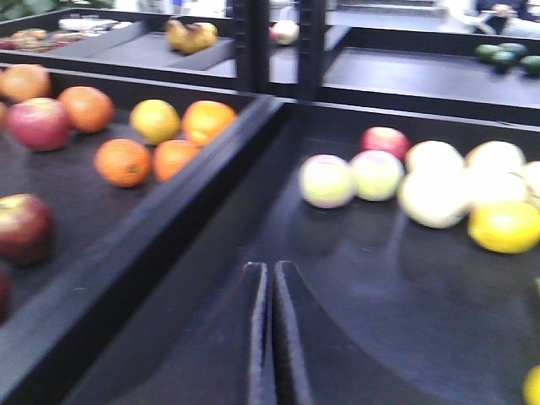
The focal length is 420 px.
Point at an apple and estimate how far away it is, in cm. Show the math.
Pixel: (38, 121)
Edge pixels: (38, 98), (38, 150)
Span in the image = 150 - 98 = 52 px
Real span ≈ 9.3 cm
Depth = focal length · real span / span in the image = 420 · 9.3 / 52 = 75.1 cm
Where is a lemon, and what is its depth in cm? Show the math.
Pixel: (154, 118)
Edge pixels: (141, 134), (172, 106)
Span in the image = √((172 - 141)² + (134 - 106)²) = 42 px
Real span ≈ 7.8 cm
Depth = focal length · real span / span in the image = 420 · 7.8 / 42 = 78.0 cm
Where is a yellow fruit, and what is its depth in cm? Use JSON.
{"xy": [531, 377], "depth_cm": 34.8}
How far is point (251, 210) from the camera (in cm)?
59.2
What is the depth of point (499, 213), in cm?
51.7
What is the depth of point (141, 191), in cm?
65.3
